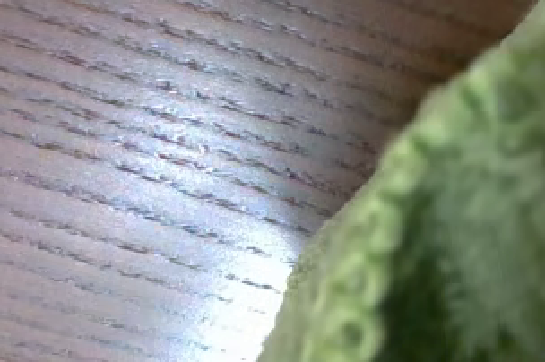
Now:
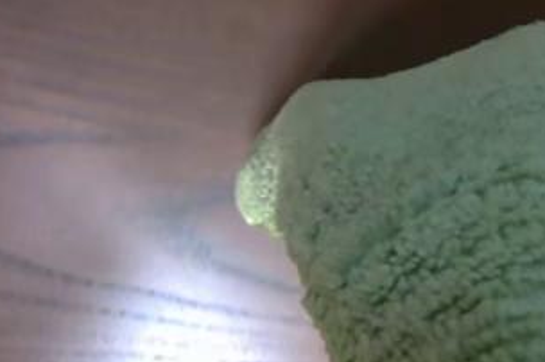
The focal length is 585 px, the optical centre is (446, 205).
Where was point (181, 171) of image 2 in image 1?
out of view
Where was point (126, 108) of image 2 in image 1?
out of view
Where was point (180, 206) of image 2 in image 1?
out of view
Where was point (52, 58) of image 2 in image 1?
out of view
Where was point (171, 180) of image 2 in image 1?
out of view
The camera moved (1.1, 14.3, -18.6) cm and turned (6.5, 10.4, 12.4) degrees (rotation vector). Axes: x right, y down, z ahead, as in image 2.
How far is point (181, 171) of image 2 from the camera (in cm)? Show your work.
Same point in image 1: out of view, so can't triangulate
Estimated depth ≈ 27.2 cm
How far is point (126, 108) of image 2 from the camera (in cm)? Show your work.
Same point in image 1: out of view, so can't triangulate
Estimated depth ≈ 25.9 cm
